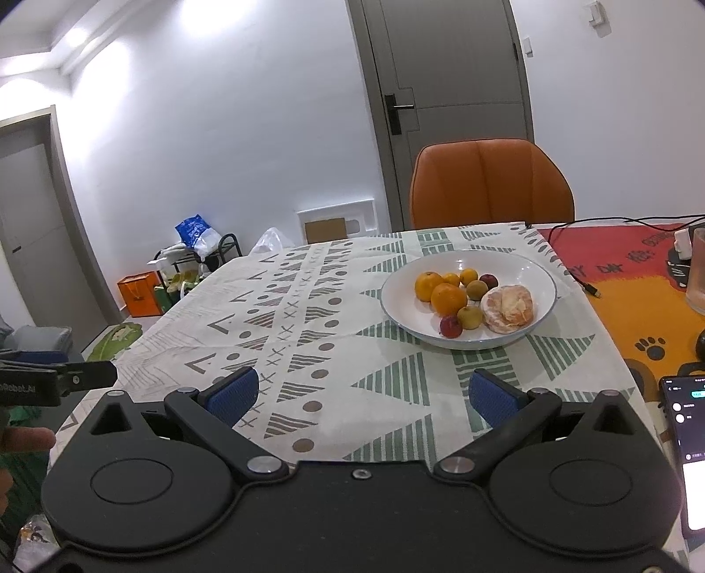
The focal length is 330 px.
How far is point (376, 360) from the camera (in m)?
0.34
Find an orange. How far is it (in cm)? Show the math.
Location: (427, 281)
Opposite edges: (417, 297), (435, 273)
Apparent span = sqrt((435 - 417)^2 + (297 - 273)^2) = 30 px
Real span ≈ 3.8 cm
Distance from the camera = focal length * real span / apparent span = 330 * 3.8 / 30 = 41.8 cm
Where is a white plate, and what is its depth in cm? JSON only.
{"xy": [405, 309], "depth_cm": 39.3}
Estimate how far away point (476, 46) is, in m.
1.32
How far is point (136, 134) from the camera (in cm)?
172.4
